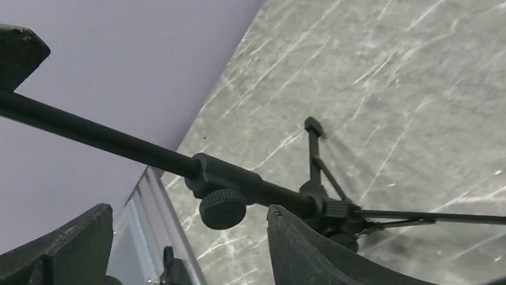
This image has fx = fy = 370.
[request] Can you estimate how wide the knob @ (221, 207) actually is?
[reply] Around 2.2 cm, I'd say.
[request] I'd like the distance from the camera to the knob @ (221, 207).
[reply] About 17.1 cm.
